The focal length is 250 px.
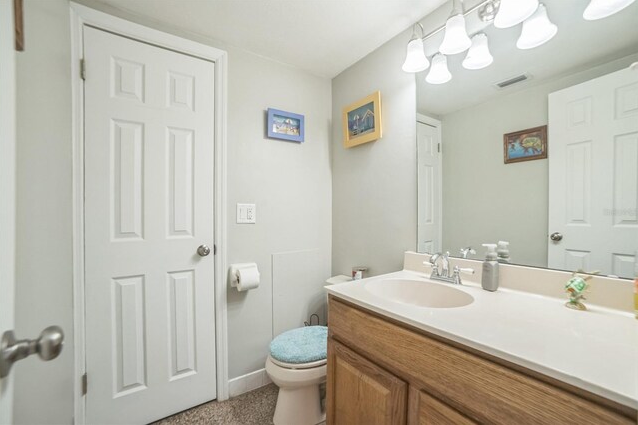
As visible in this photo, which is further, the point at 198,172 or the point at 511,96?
the point at 198,172

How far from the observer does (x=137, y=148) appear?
135cm

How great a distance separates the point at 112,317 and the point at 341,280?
1318 millimetres

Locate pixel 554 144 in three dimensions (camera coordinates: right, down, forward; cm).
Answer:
(89, -26, 95)

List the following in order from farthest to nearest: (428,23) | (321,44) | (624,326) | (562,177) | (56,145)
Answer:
(321,44)
(428,23)
(56,145)
(562,177)
(624,326)

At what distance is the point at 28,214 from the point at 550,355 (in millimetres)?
1756

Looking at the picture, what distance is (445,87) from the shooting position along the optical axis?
1.32m

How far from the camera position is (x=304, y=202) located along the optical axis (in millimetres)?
1901

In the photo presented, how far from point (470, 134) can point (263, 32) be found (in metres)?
1.31

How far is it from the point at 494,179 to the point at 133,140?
1819 millimetres

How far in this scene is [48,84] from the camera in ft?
3.52

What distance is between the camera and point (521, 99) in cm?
105

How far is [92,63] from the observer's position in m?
1.25

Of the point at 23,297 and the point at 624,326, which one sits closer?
the point at 624,326

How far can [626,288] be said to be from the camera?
79 cm

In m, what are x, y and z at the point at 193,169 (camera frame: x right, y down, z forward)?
(-0.75, -0.26, 1.49)

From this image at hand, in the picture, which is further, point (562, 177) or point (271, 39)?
point (271, 39)

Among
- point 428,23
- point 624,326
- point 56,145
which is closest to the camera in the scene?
point 624,326

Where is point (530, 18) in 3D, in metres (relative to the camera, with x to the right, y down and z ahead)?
(0.85, -0.78, 1.00)

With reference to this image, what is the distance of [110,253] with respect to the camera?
129 cm

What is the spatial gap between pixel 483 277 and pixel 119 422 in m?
1.92

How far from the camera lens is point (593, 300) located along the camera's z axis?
2.77 feet

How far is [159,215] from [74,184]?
38 centimetres
